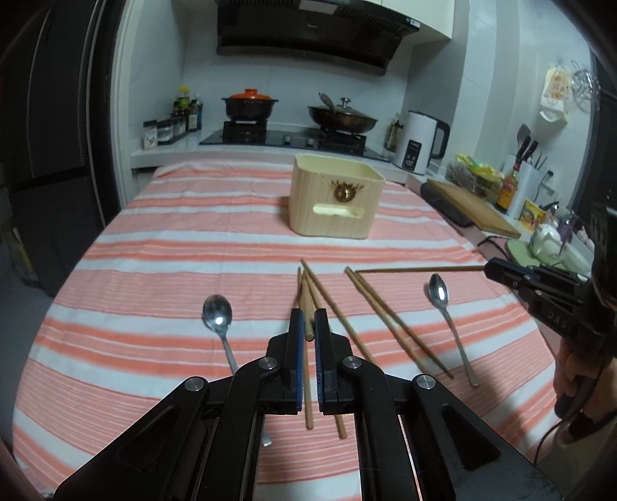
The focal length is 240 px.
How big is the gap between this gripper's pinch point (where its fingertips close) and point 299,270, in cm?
22.8

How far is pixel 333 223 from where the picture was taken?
43.2 centimetres

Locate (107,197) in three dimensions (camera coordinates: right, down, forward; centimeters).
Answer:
(-72.0, -20.7, 61.7)

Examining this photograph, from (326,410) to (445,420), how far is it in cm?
3.7

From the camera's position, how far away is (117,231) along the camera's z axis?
364 millimetres

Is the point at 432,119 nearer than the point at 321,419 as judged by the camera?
No

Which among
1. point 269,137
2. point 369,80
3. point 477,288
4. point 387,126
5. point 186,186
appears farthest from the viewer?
point 387,126

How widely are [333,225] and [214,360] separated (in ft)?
1.01

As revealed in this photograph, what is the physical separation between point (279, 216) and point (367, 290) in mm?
244

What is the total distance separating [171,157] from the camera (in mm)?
652

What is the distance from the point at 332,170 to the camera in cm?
48.7

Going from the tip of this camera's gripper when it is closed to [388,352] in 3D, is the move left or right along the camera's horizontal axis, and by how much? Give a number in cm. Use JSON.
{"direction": "right", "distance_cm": 10.0}

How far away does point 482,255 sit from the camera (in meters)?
0.47

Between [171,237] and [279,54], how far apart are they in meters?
1.16

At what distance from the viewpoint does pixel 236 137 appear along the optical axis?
0.85 m

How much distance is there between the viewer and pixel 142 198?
1.591ft

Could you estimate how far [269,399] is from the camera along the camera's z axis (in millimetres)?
61

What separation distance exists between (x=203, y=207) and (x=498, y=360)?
2.034ft

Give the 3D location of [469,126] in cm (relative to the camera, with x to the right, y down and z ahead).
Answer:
(74.4, -58.4, 77.8)

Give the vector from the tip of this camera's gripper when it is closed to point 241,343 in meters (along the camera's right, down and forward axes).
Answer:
(-0.072, 0.064, 0.114)

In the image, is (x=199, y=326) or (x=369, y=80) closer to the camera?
(x=199, y=326)

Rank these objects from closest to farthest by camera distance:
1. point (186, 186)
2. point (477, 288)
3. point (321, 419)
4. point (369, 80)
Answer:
point (321, 419)
point (477, 288)
point (186, 186)
point (369, 80)

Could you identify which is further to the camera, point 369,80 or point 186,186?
point 369,80

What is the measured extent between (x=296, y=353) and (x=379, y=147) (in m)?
1.37

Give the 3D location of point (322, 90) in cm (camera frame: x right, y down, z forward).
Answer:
(9.1, -89.4, 107.2)

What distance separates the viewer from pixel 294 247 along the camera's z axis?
1.335ft

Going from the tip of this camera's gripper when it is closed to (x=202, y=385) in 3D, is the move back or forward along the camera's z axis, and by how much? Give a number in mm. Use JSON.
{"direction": "back", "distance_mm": 72}
